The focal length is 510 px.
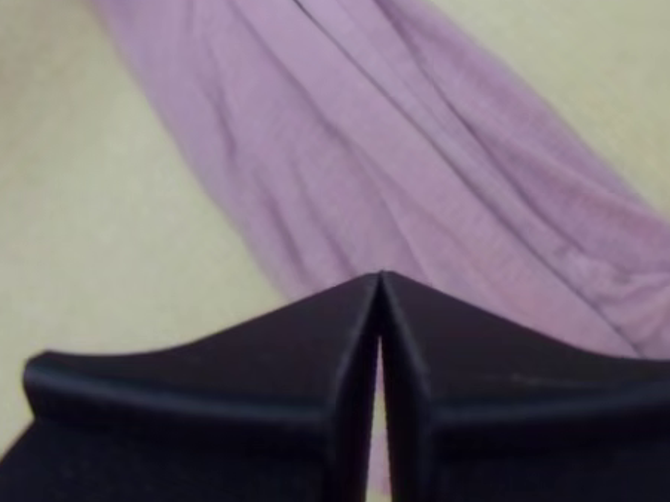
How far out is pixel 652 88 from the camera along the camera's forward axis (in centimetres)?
20.9

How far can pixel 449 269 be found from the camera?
21.5cm

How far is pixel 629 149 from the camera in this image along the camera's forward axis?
0.681 feet

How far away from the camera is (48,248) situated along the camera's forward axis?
0.916 feet

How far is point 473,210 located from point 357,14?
12.7 centimetres

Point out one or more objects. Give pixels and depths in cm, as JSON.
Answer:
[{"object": "shirt", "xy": [384, 140], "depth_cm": 23.6}]

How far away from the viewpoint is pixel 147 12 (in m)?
0.299

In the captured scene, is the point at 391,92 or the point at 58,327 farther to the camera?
the point at 58,327

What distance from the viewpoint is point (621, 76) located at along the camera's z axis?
8.43 inches

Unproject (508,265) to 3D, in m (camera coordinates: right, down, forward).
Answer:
(0.071, 0.007, 0.202)

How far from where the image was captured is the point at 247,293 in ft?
0.790

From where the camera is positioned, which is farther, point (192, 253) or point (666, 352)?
point (192, 253)

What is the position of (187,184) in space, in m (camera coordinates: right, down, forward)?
(-0.078, -0.033, 0.261)

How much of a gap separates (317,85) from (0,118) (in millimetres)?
256

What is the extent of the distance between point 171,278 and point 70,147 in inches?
4.74

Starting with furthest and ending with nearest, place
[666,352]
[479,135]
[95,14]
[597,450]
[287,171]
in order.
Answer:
[95,14]
[287,171]
[479,135]
[666,352]
[597,450]

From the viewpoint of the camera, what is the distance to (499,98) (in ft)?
0.745

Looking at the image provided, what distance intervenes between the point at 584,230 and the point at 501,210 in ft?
0.129
